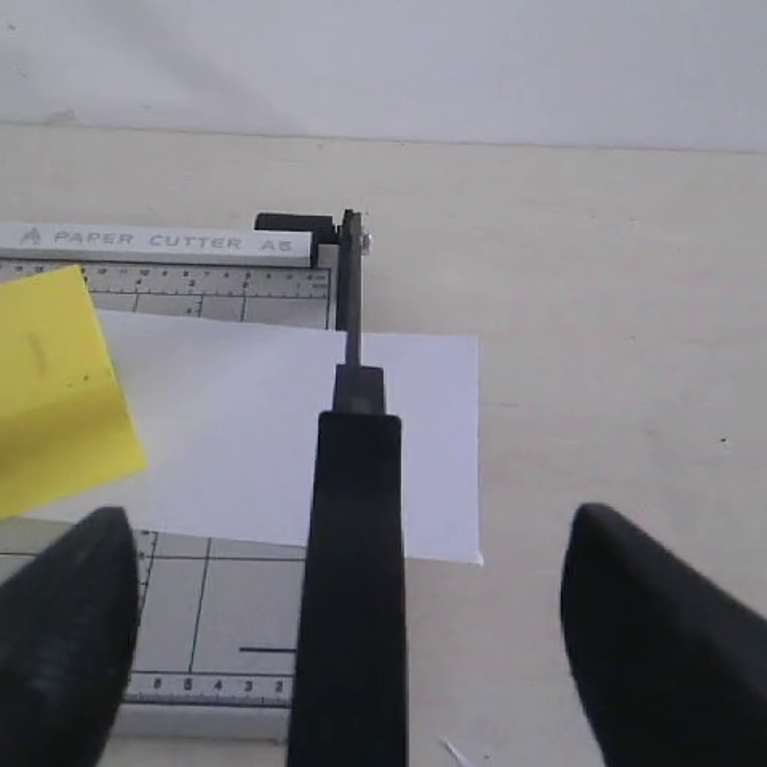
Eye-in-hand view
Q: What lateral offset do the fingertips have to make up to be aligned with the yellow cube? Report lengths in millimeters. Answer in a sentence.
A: That's 107 mm to the left.
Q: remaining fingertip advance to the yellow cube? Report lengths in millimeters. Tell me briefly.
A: 141 mm.
